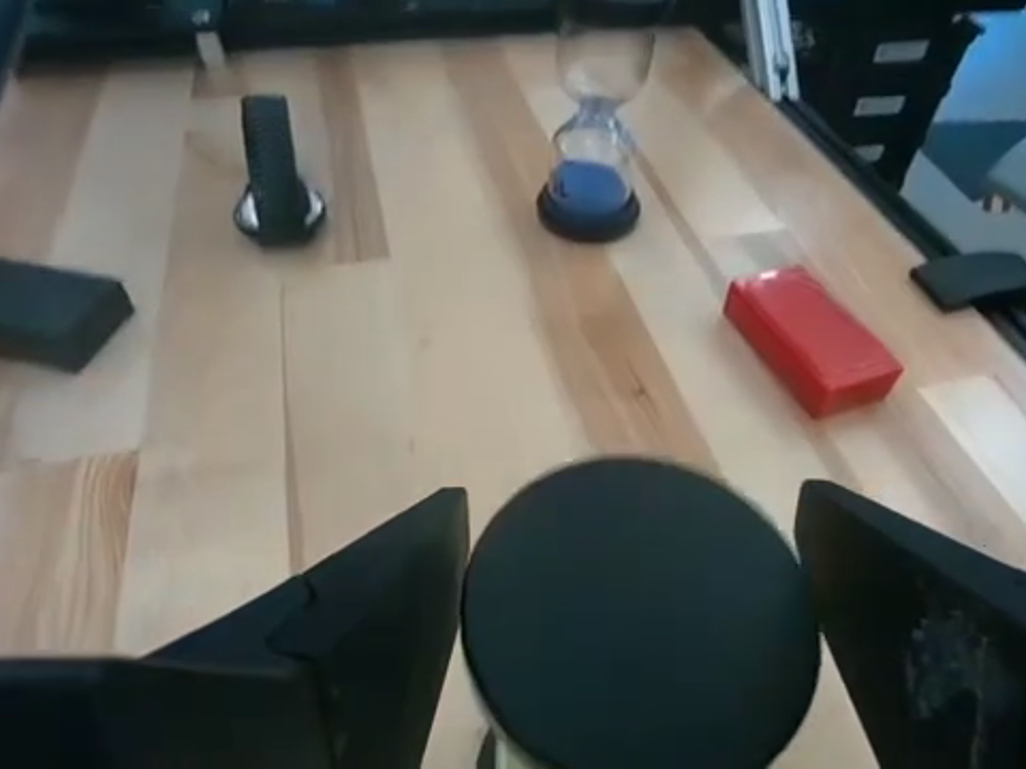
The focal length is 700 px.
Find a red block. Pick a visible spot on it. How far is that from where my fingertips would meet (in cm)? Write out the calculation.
Where the fingertips would meet: at (641, 512), depth ≈ 11.0 cm
Red block: at (832, 362), depth ≈ 24.0 cm
Ahead = object depth - fingertip depth = 24.0 - 11.0 = 13.0 cm
Right of the fingertips ≈ 7.8 cm
Down from the fingertips ≈ -2.9 cm
Distance = sqrt(ahead^2 + right^2 + down^2) = sqrt(13.0^2 + 7.8^2 + (-2.9)^2) = 15.4 cm
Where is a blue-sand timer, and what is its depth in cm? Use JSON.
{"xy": [588, 203], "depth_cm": 29.6}
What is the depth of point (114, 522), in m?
0.198
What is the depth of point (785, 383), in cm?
25.2
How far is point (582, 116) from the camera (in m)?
0.283
